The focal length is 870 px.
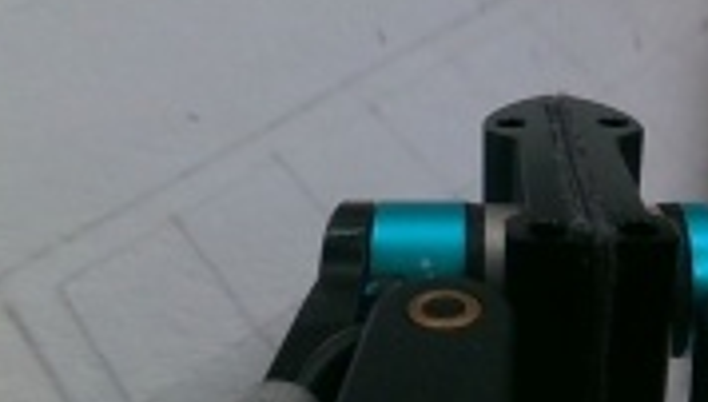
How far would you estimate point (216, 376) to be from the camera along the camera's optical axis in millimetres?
133

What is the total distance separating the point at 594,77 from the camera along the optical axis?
165mm

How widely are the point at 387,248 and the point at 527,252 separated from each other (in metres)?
0.014

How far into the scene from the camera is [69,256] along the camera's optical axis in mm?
143

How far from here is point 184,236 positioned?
14.5 cm

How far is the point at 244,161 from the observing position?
0.503 feet

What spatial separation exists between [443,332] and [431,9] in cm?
11.8

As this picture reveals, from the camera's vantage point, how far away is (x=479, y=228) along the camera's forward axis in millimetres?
81

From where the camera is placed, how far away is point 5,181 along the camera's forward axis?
0.151 m

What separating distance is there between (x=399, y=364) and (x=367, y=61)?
0.108m

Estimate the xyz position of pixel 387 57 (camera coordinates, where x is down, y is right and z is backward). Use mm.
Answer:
(-28, 7, -167)

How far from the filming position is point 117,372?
0.436 ft

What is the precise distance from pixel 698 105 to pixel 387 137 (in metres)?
0.062

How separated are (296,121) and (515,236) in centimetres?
8.7

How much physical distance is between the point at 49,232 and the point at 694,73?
12.2cm

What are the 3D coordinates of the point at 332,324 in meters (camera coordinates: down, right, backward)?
(0.011, -0.002, -0.079)

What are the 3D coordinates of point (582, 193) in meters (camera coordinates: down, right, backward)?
(-0.001, 0.022, -0.080)

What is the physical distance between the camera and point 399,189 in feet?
0.494
